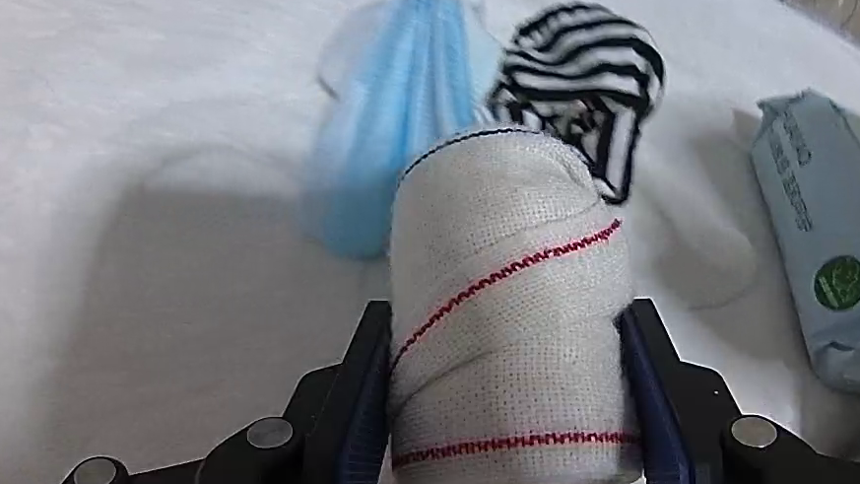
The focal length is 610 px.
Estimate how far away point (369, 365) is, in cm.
9.5
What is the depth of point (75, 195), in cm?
15.9
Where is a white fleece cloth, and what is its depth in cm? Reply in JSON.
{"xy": [16, 244], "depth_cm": 13.9}
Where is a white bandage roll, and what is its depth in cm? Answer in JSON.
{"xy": [508, 400], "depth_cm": 8.9}
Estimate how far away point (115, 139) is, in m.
0.18
